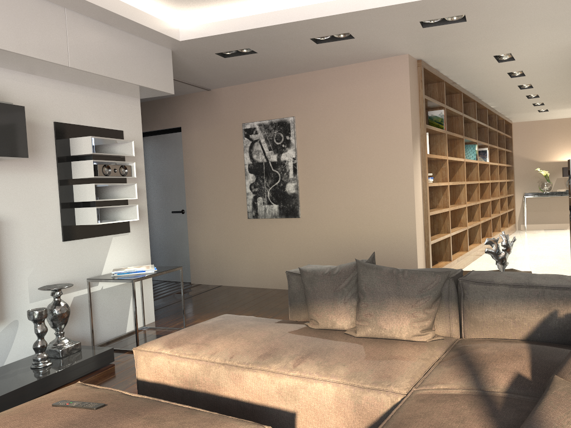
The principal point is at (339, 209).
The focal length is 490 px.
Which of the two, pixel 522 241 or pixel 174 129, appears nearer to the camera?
pixel 174 129

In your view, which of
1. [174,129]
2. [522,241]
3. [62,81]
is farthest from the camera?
[522,241]

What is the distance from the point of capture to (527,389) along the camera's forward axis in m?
1.72

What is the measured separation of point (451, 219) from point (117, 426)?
5954 millimetres

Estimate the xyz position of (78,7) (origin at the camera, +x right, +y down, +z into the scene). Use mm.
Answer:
(-1792, -1385, 3369)

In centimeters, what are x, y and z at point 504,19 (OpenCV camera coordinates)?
(137, -157, 407)

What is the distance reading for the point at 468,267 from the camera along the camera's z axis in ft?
22.2

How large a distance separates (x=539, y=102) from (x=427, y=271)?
23.2 ft

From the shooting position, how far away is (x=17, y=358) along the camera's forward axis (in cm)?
334

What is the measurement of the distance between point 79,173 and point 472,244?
5748mm

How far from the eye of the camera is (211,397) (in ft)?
7.61

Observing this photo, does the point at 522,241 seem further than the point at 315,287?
Yes

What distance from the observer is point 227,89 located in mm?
6083

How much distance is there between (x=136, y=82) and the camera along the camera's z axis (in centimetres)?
399

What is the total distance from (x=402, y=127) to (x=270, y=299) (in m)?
2.32

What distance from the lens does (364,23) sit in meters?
3.99

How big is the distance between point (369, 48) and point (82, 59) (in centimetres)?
250

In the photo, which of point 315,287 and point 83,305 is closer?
point 315,287

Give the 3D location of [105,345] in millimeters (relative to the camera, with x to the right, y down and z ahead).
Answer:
(-1884, 1101, 3949)

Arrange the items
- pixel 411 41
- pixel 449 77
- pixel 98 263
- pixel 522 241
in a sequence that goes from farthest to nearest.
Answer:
pixel 522 241, pixel 449 77, pixel 411 41, pixel 98 263

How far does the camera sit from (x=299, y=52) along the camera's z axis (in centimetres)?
472

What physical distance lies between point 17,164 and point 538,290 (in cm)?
342

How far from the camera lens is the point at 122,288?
428cm
